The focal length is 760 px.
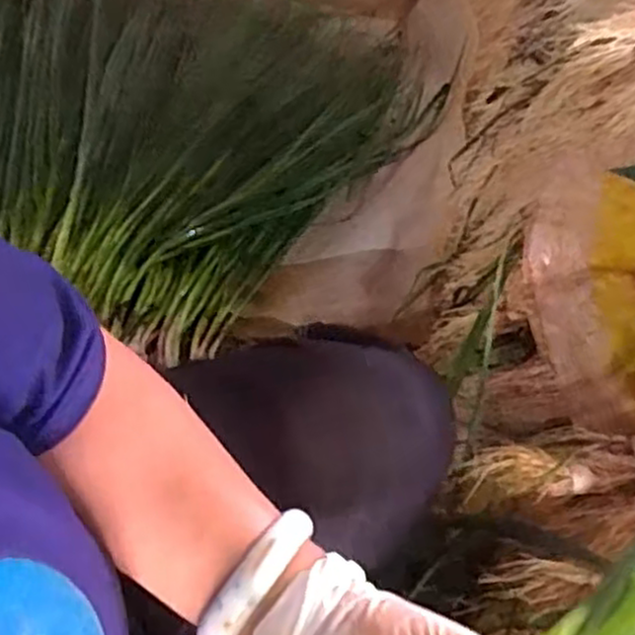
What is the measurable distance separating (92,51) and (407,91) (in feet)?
1.480

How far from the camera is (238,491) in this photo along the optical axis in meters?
0.357

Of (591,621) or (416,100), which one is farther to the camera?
(416,100)

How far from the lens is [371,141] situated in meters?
1.010

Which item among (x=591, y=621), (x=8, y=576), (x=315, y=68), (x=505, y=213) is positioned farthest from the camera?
(x=315, y=68)

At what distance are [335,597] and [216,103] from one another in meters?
0.851

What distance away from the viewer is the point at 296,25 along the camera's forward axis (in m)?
1.110

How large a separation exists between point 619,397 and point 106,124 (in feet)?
2.292

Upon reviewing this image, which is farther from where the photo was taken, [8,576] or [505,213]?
[505,213]

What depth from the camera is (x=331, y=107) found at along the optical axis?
3.447 ft

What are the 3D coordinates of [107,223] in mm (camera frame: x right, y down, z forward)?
(-245, -109, 878)

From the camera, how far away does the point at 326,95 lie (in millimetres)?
1076

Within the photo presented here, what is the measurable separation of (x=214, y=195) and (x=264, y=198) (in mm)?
64

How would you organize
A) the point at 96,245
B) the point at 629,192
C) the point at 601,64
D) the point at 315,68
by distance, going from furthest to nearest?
the point at 315,68, the point at 96,245, the point at 601,64, the point at 629,192

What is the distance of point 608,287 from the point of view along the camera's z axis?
56.2 centimetres

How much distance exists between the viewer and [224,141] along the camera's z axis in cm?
99.6

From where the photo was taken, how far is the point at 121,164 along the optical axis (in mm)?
917

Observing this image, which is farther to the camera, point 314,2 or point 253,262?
point 314,2

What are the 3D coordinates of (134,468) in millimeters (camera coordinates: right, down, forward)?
(-86, 71, 354)

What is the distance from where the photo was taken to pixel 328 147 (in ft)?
3.264

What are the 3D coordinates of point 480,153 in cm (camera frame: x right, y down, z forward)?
(15.6, -15.7, 73.0)

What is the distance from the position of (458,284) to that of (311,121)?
1.396 ft

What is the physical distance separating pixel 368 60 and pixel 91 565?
0.970m
